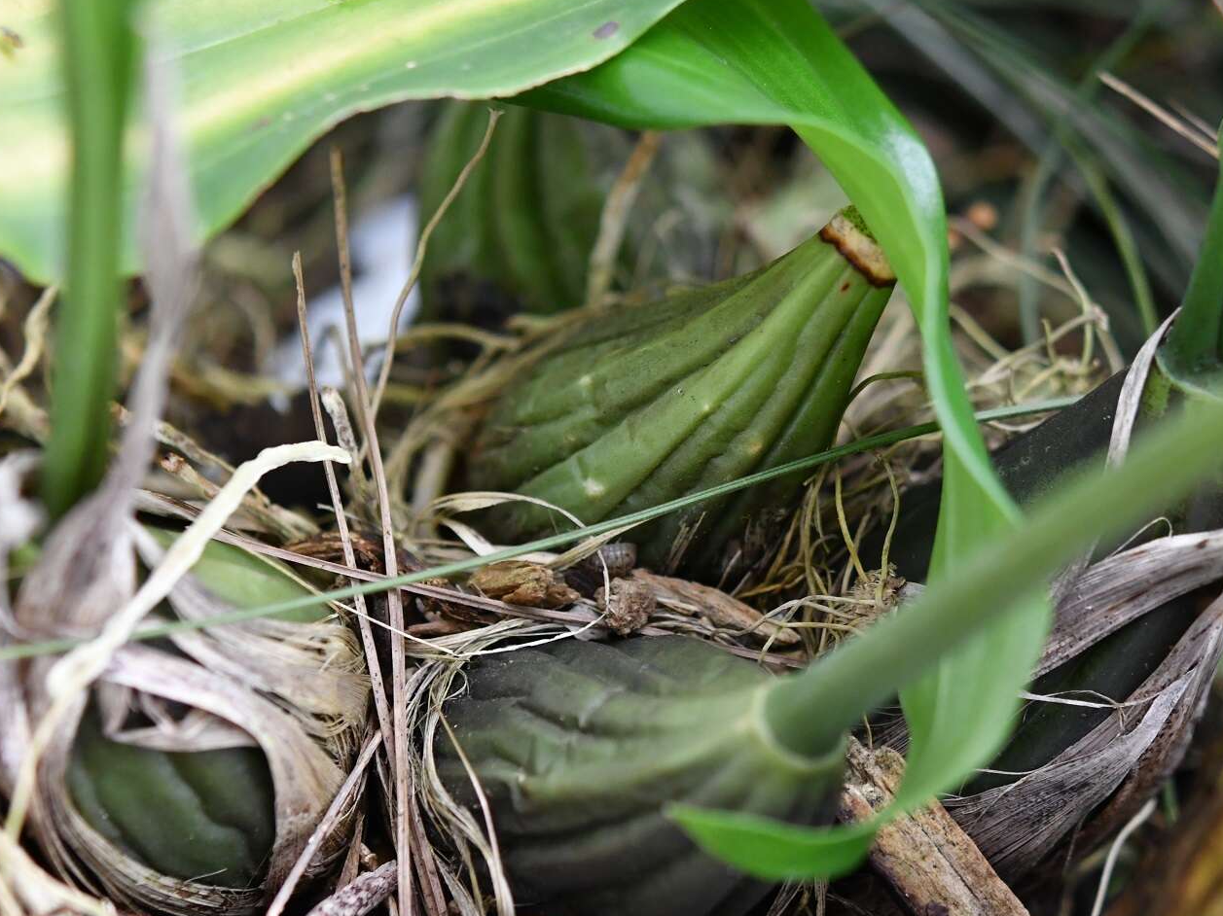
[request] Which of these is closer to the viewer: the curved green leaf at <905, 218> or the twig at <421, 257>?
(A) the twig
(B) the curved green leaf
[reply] B
